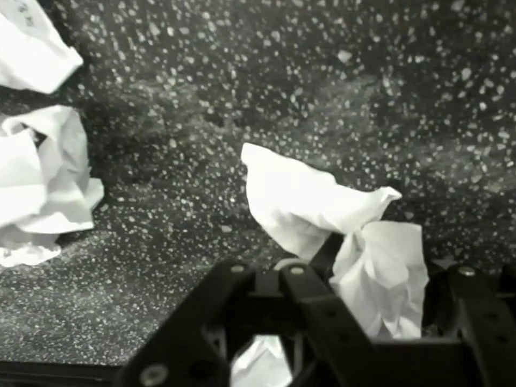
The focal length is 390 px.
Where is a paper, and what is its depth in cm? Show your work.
Position in the image: (302, 206)
Opposite edges: (273, 152), (422, 304)
Apparent size = sqrt((422 - 273)^2 + (304 - 152)^2) = 213 px
Actual size ≈ 7.7 cm
Depth = focal length * actual size / apparent size = 390 * 7.7 / 213 = 14.1 cm
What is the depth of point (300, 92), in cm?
13.7
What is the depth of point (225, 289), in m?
0.11
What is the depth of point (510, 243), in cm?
15.0
